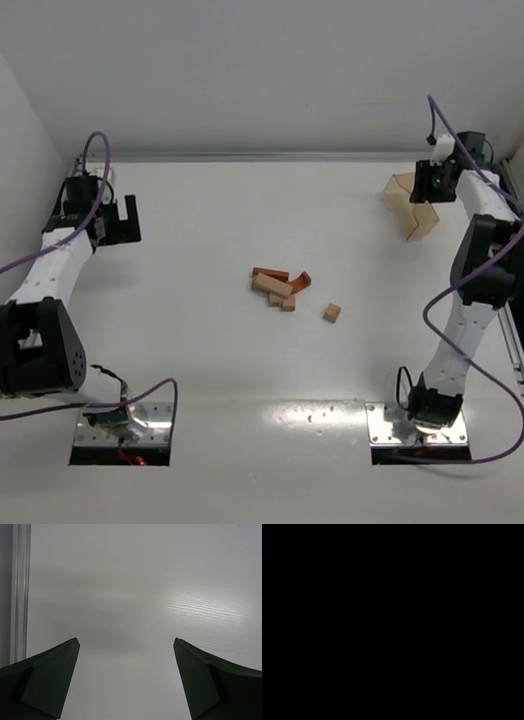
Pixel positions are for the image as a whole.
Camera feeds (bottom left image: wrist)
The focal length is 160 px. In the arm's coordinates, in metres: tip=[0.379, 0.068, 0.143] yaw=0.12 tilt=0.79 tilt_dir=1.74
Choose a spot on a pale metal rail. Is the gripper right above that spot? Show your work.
Pale metal rail: pixel (20, 590)
Where the gripper would land: (131, 626)
Error right in the image ≈ -0.200 m
Error up in the image ≈ 0.067 m
Image right, in the arm's axes = (cos(yaw), sin(yaw)) = (cos(0.12), sin(0.12)) = (0.993, 0.120)
Image up, in the arm's axes = (-sin(yaw), cos(yaw)) = (-0.120, 0.993)
Move = error right × image right + error up × image up = -0.200 × (0.993, 0.120) + 0.067 × (-0.120, 0.993) = (-0.207, 0.043) m
New position = tip + move = (0.379, 0.068) + (-0.207, 0.043) = (0.172, 0.111) m
Length of the move = √((-0.207)² + 0.043²) = 0.211 m
Lined up (within 0.02 m)? 0.211 ≥ 0.02, so no
